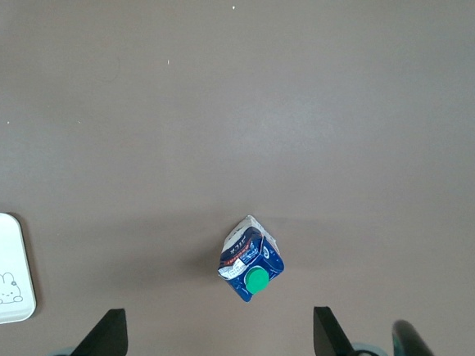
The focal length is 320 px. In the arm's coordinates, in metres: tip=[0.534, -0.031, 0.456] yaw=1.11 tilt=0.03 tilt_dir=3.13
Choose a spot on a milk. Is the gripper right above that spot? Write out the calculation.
Milk: at (251, 270)
Spot straight below the gripper: (236, 206)
Error right in the image ≈ 0.023 m
Error up in the image ≈ -0.062 m
Image right, in the arm's axes = (cos(yaw), sin(yaw)) = (cos(1.11), sin(1.11)) = (0.445, 0.896)
Image up, in the arm's axes = (-sin(yaw), cos(yaw)) = (-0.896, 0.445)
Move = error right × image right + error up × image up = 0.023 × (0.445, 0.896) + (-0.062) × (-0.896, 0.445) = (0.066, -0.007) m
New position = tip + move = (0.534, -0.031) + (0.066, -0.007) = (0.600, -0.038) m
Distance to move = √(0.066² + (-0.007)²) = 0.066 m
Lined up (within 0.02 m)? 0.066 ≥ 0.02, so no
